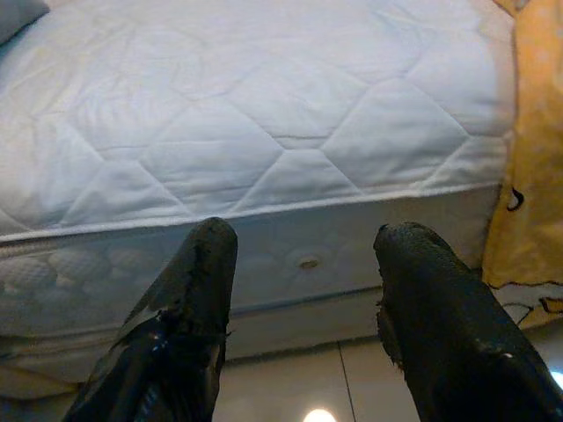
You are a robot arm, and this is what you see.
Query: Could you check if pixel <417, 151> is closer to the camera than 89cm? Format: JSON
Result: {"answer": true}
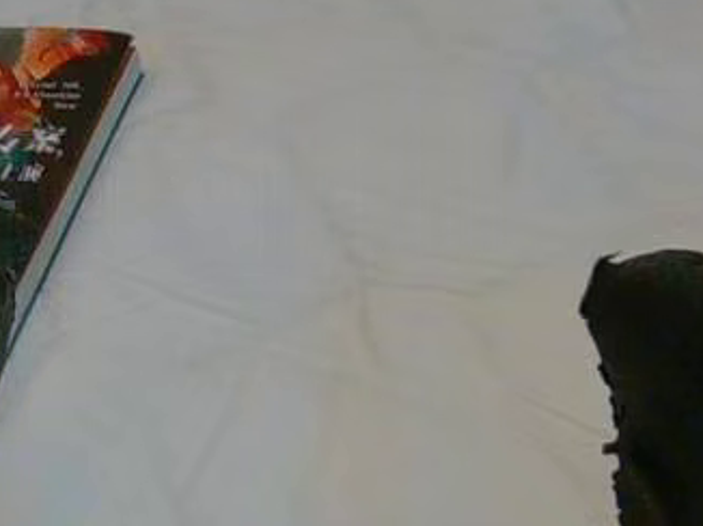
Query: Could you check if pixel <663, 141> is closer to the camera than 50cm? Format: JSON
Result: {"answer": true}
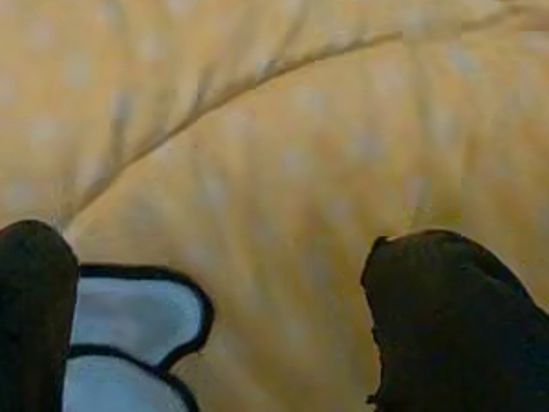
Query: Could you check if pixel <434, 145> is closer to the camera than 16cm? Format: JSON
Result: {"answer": false}
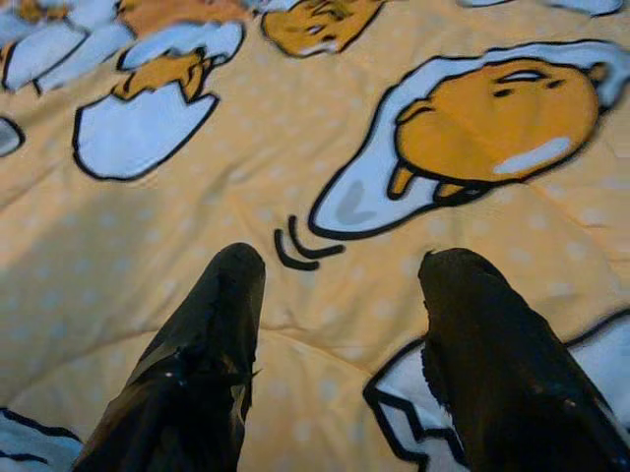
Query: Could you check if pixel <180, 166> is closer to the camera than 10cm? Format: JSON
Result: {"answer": false}
